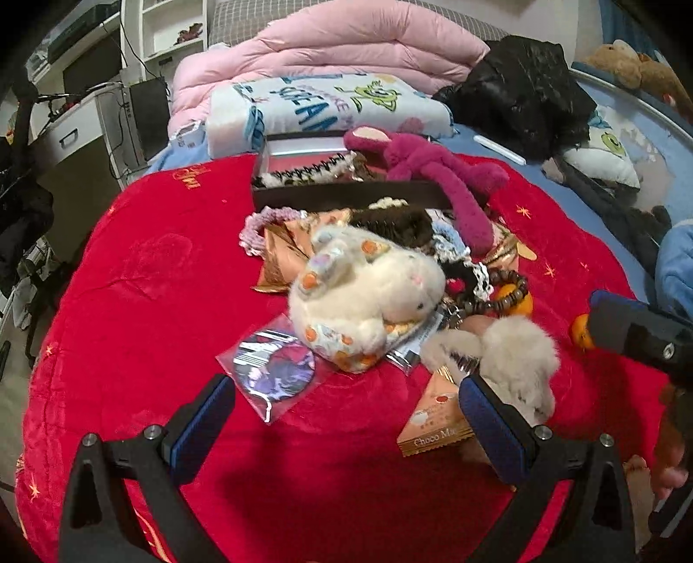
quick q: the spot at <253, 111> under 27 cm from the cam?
no
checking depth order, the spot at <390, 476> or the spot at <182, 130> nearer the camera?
the spot at <390, 476>
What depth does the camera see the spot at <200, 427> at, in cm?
7.4 cm
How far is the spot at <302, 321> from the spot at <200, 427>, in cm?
9.1 cm
